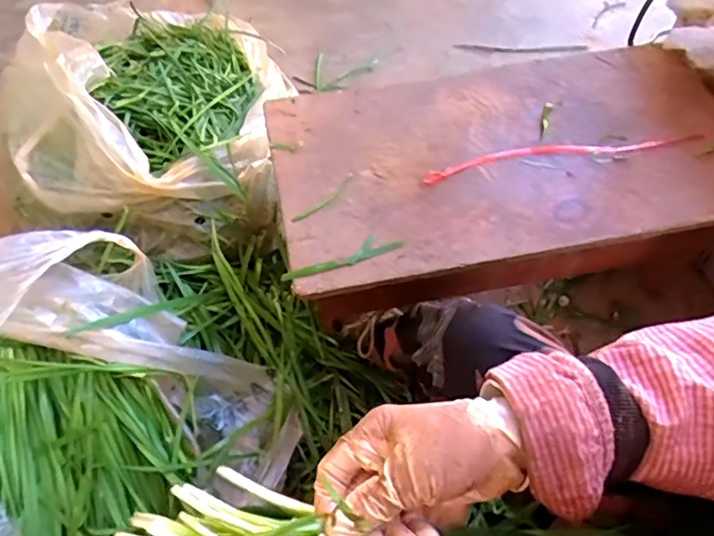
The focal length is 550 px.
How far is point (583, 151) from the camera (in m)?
0.688
